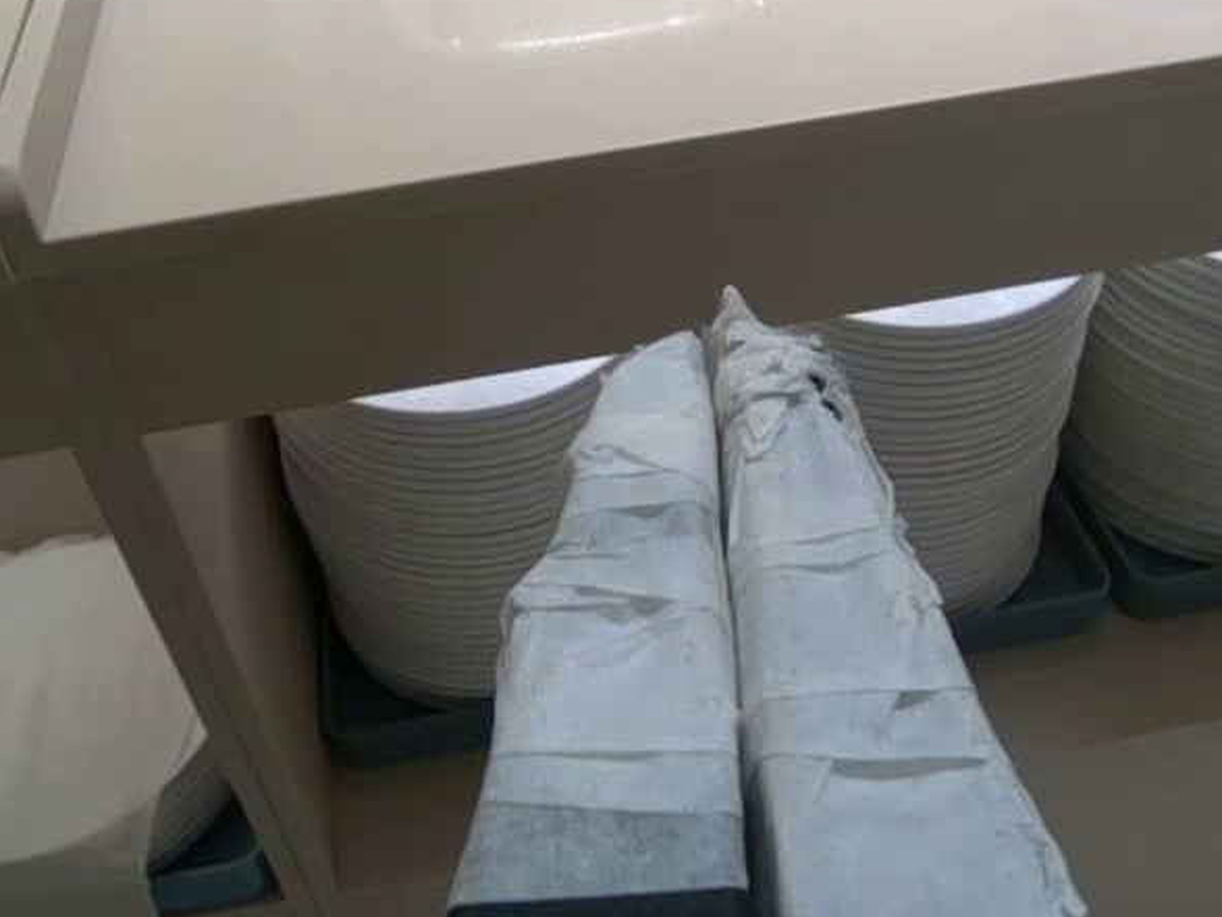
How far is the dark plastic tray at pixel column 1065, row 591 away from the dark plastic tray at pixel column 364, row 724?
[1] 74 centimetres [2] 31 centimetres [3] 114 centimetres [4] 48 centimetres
[4]
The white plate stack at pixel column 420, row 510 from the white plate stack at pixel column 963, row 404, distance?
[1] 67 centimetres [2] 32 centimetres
[2]
